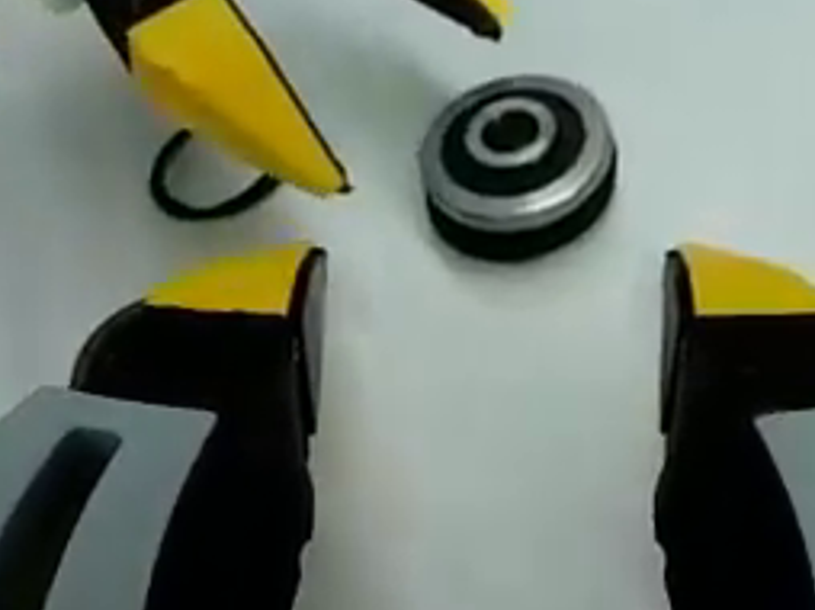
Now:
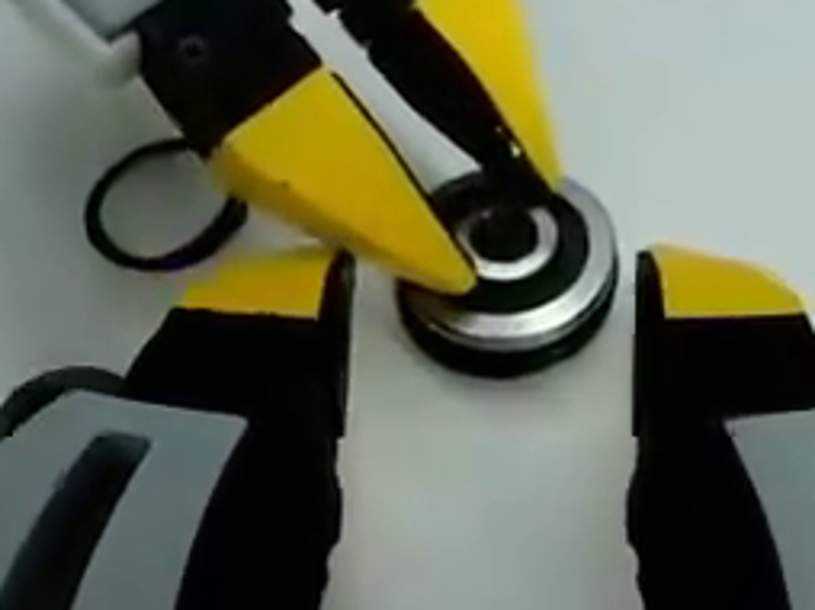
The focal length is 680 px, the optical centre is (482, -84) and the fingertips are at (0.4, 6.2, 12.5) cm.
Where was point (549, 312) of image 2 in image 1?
[551, 191]
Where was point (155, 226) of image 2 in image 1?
[211, 182]
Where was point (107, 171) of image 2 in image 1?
[166, 144]
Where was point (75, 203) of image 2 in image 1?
[138, 173]
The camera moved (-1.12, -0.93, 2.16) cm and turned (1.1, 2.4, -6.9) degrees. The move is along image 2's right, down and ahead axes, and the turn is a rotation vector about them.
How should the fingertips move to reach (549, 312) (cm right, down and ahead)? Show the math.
Match in image 1: (551, 191)
Lens distortion: too large to triangulate
Estimated depth ~ 10.2 cm
Right of the camera ~ 1.1 cm
Down from the camera ~ 6.8 cm
From the fingertips = (right, down, depth) - fingertips = (1.1, 6.8, 10.2) - (0.4, 6.2, 12.5) = (0.7, 0.6, -2.3) cm
Is that point where the fingertips would close? yes
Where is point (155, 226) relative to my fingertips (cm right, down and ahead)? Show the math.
Match in image 1: (211, 182)
Lens distortion: too large to triangulate
Estimated depth ~ 13.9 cm
Right of the camera ~ -7.9 cm
Down from the camera ~ 7.5 cm
From the fingertips = (right, down, depth) - fingertips = (-7.9, 7.5, 13.9) - (0.4, 6.2, 12.5) = (-8.3, 1.3, 1.4) cm
Is that point where the fingertips would close? no
